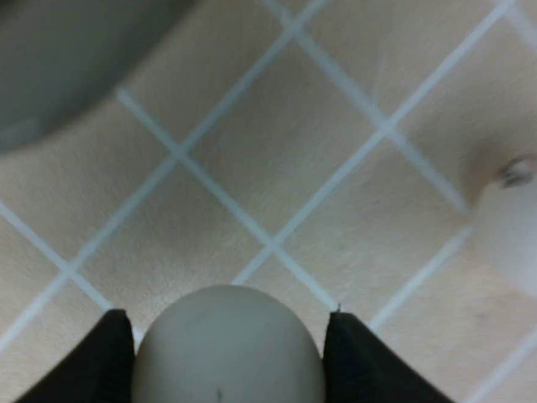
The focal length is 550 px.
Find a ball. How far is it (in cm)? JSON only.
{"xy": [230, 364], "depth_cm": 9.9}
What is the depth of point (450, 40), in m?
0.167
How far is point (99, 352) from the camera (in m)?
0.097
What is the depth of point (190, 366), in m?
0.100
